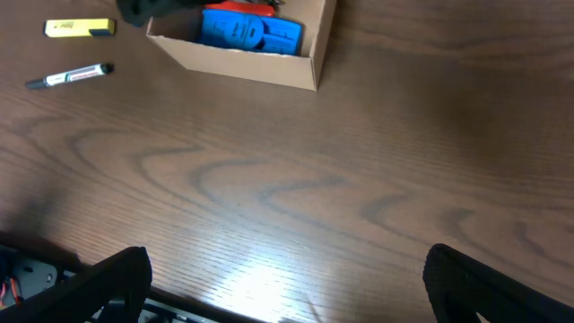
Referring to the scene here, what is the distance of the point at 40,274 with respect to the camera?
0.385m

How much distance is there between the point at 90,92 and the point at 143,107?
0.094 m

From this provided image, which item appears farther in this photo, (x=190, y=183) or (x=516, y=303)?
(x=190, y=183)

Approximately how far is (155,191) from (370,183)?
293mm

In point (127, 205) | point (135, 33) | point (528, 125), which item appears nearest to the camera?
point (528, 125)

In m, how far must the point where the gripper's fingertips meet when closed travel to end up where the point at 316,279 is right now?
0.296

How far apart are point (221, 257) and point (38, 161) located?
0.323 m

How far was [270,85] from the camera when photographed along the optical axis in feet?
1.310

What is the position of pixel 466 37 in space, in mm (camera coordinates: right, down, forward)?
(234, -158, 369)

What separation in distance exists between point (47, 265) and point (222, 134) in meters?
0.294

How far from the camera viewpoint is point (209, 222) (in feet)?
1.284

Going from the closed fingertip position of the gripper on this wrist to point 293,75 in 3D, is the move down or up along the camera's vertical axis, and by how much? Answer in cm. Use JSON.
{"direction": "up", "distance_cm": 13.5}

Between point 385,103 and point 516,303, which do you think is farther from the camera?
point 385,103

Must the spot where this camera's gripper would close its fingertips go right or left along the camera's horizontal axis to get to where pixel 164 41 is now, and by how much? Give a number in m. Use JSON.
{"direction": "left", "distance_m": 0.133}

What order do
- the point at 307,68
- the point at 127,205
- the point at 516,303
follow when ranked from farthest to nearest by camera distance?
the point at 127,205 → the point at 307,68 → the point at 516,303

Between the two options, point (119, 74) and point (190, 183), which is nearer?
point (190, 183)

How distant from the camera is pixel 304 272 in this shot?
367 mm

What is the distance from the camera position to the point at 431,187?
356 millimetres

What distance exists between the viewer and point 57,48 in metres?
0.456

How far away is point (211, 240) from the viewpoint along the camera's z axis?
1.275ft

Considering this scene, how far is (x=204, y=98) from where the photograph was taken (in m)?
0.411

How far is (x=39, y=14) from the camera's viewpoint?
1.533 ft

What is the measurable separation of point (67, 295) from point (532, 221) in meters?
0.436

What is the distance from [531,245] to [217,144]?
403 millimetres

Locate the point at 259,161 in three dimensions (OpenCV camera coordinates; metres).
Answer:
(-0.033, 0.002, 0.390)

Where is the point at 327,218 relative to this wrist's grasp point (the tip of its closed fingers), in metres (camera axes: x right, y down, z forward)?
(0.055, 0.039, 0.275)

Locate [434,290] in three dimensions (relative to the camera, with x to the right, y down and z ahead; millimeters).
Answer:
(46, 40, 88)
